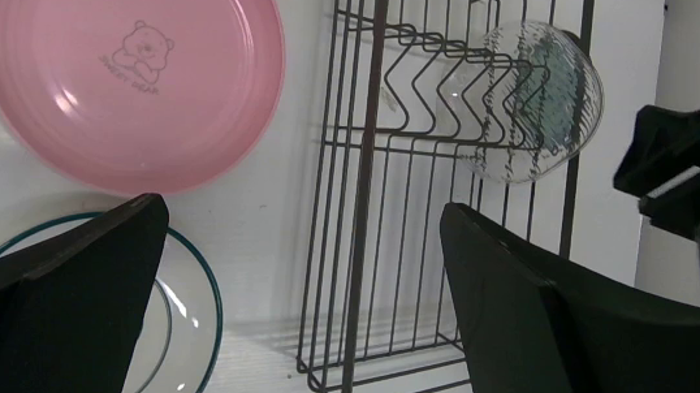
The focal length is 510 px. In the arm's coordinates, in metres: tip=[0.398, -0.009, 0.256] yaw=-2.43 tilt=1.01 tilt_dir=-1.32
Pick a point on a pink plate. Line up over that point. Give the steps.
Pink plate: pixel (129, 43)
Where the gripper would land: (116, 170)
Error right in the image ≈ 0.009 m
Error up in the image ≈ 0.086 m
Image right, in the arm's axes = (cos(yaw), sin(yaw)) = (cos(-2.43), sin(-2.43)) = (-0.757, -0.653)
Image up, in the arm's axes = (-sin(yaw), cos(yaw)) = (0.653, -0.757)
Move = error right × image right + error up × image up = 0.009 × (-0.757, -0.653) + 0.086 × (0.653, -0.757) = (0.049, -0.071) m
New position = tip + move = (0.398, -0.009) + (0.049, -0.071) = (0.447, -0.080) m
Distance to move = √(0.049² + (-0.071)²) = 0.086 m
Lined up already (within 0.02 m)? 0.086 ≥ 0.02, so no
